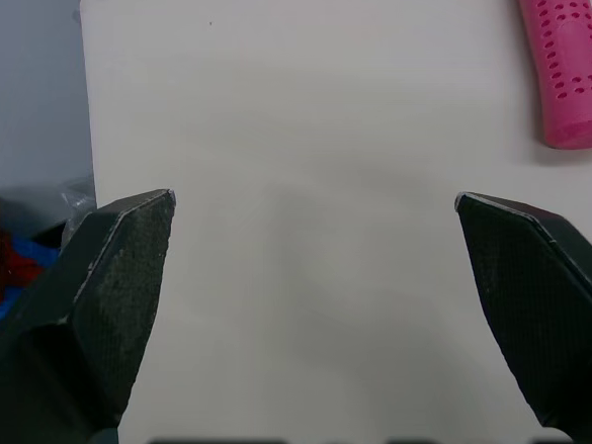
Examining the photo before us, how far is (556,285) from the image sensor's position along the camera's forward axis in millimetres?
64

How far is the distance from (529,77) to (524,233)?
13.6cm

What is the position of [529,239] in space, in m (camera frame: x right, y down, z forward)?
(0.042, 0.003, 0.071)

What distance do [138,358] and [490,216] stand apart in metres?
0.077

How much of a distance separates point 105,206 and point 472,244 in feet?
0.266

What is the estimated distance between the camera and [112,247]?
0.214ft

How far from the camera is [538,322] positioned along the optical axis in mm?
68

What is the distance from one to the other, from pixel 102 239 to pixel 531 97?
0.582 ft

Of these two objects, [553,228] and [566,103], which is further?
[566,103]

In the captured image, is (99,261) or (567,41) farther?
(567,41)

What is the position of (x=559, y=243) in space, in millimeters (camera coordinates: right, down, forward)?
(44, 4, 66)

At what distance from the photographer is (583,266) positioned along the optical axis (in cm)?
6.1

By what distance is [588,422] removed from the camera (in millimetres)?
60

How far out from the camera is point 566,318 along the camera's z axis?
62 millimetres

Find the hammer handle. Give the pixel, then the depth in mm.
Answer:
(570,68), 158 mm

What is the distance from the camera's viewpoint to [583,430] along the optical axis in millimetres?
61

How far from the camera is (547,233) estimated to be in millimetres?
68

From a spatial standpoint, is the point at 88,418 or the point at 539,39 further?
the point at 539,39
